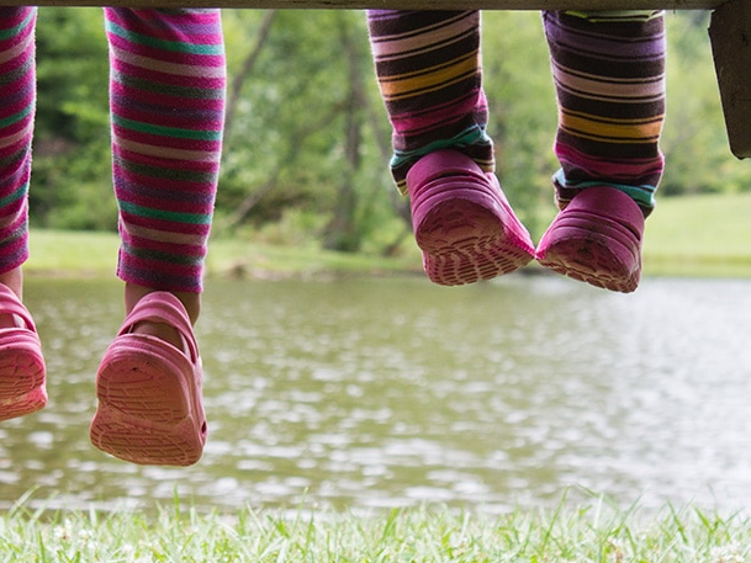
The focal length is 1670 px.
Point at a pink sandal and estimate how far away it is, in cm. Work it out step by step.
Location: (151, 391)
Edges: (148, 463), (155, 292)
Apparent span = sqrt((155 - 148)**2 + (463 - 292)**2) = 171 px
True span ~ 12.5 cm
Depth = focal length * true span / apparent span = 1670 * 12.5 / 171 = 122.1 cm
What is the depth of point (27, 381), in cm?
123.5
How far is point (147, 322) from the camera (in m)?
1.239
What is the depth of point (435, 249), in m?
1.199
